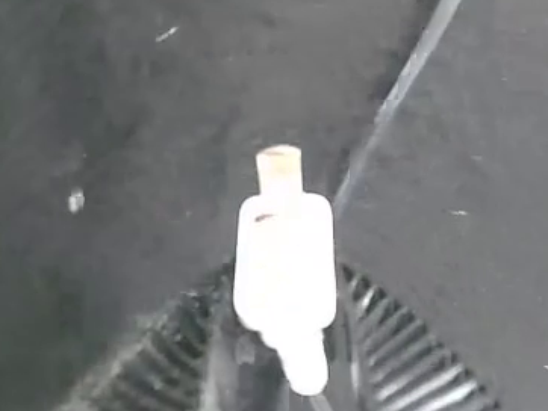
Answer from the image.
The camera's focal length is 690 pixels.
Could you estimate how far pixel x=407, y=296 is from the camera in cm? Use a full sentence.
Measured from the camera, pixel x=407, y=296 is 17.9 centimeters away.

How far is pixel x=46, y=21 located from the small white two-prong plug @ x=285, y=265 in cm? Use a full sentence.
The distance from pixel x=46, y=21 to the small white two-prong plug @ x=285, y=265 is 6.3 centimeters.

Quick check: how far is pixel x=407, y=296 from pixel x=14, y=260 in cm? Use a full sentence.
The estimated distance from pixel x=14, y=260 to pixel x=407, y=296 is 9.6 centimeters.

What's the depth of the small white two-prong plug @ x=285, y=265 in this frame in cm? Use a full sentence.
In camera coordinates, the small white two-prong plug @ x=285, y=265 has a depth of 11.4 centimeters.

